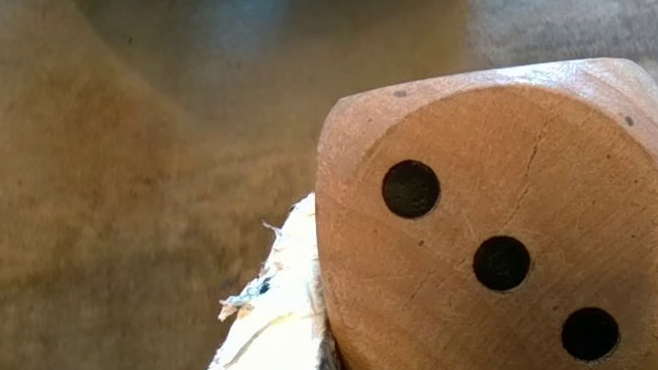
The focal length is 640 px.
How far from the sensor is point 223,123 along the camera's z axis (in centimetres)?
77.0

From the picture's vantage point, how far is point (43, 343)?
28.57 inches

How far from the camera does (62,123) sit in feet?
2.68

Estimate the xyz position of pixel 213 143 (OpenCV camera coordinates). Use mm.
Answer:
(-127, -44, 764)

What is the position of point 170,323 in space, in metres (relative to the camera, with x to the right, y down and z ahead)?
(-0.165, 0.149, 0.700)

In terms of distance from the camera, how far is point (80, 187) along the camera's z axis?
2.563 feet

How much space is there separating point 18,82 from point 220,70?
0.25 m

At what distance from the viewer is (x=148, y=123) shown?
31.16 inches

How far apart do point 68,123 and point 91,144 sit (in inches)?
1.69

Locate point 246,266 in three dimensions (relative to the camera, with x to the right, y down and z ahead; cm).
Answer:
(-8.7, 8.9, 70.3)

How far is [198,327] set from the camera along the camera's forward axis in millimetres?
693

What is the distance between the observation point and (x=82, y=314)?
72.7cm

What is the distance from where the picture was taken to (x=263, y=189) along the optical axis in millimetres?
730

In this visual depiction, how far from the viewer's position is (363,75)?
752 millimetres

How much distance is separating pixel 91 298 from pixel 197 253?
0.404ft
